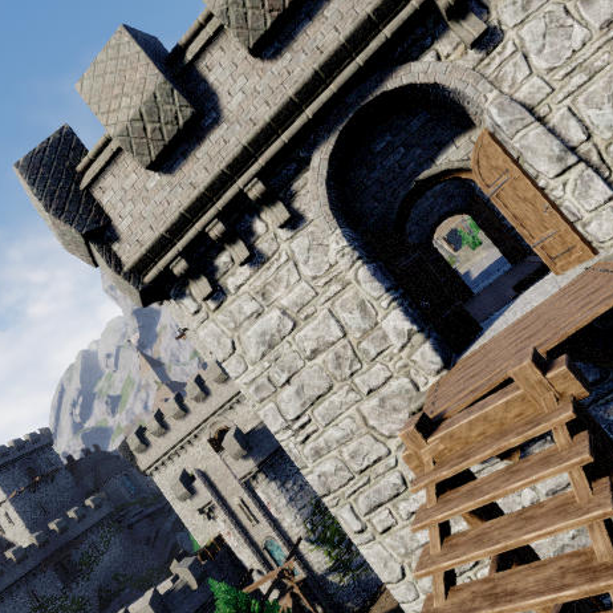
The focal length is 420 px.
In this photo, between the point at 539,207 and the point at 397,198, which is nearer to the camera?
the point at 539,207

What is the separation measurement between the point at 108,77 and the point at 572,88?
713 centimetres

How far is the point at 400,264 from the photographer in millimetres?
7375

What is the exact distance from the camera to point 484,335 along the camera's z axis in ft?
22.7

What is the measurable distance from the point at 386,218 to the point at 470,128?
2.11 m

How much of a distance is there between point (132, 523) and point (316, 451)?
77409mm

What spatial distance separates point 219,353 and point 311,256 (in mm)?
2616

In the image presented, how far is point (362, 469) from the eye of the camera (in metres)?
7.41

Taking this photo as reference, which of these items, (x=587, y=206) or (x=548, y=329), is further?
(x=587, y=206)

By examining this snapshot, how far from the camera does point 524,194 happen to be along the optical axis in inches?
257

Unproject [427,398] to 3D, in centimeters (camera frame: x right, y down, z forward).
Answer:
(174, 131, 592)

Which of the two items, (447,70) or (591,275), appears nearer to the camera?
(591,275)

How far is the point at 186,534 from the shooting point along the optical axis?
70437 mm

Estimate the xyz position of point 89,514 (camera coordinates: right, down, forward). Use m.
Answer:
(-32.88, 31.76, 69.33)

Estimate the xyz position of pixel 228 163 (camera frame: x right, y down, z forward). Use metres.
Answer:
(-1.25, -2.35, 7.06)

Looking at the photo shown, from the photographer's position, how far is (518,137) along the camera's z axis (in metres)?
5.77

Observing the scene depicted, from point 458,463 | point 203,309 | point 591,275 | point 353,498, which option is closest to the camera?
point 458,463

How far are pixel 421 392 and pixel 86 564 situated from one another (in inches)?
2985

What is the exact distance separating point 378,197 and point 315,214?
4.95 ft

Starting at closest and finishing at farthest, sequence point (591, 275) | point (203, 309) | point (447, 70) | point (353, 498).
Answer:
point (591, 275), point (447, 70), point (353, 498), point (203, 309)

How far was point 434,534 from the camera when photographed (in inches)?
150

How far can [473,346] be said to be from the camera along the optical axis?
6757 mm

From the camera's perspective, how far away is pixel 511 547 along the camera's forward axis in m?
3.10
